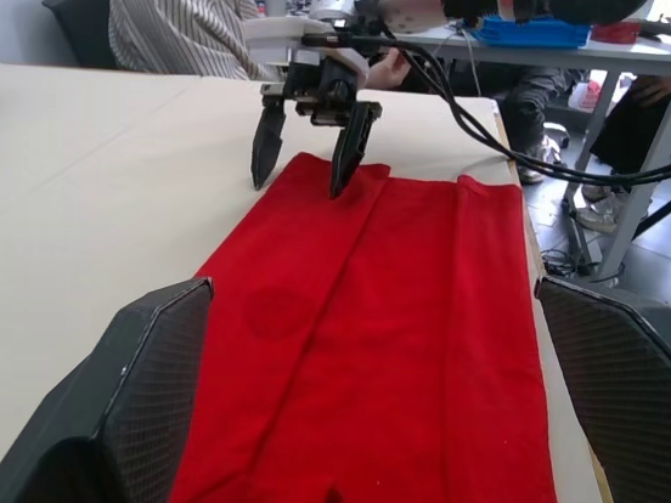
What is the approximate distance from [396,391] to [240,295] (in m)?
0.110

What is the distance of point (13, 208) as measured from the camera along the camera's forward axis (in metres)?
0.383

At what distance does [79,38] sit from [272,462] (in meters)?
0.924

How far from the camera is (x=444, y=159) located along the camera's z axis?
0.468m

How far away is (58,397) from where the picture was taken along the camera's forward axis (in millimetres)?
59

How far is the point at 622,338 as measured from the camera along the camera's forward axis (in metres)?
0.073

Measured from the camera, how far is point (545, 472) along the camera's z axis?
199mm

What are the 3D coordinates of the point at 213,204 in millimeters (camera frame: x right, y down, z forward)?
(-101, -39, 394)

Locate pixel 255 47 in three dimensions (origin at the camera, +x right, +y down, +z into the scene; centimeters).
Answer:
(-6.1, -15.5, 36.0)

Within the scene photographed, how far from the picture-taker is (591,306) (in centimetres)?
8.3

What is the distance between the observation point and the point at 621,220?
1106 mm

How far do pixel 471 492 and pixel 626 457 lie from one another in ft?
0.439

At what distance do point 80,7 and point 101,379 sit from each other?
1.006 metres

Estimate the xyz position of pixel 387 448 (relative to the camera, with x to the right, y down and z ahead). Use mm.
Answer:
(22, 85, 205)

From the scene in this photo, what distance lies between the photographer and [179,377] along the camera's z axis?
0.077 metres

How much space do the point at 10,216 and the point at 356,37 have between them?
30.7 cm

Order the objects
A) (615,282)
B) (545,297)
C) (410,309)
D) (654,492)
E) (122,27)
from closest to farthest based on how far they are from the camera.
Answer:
(654,492), (545,297), (410,309), (122,27), (615,282)

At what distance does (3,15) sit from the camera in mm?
766

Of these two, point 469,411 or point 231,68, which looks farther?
point 231,68

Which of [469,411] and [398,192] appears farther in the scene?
[398,192]

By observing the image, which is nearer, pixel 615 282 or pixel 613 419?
pixel 613 419

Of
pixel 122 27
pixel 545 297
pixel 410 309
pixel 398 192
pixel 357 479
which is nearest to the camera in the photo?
pixel 545 297

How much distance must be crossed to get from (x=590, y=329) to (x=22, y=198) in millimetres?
446
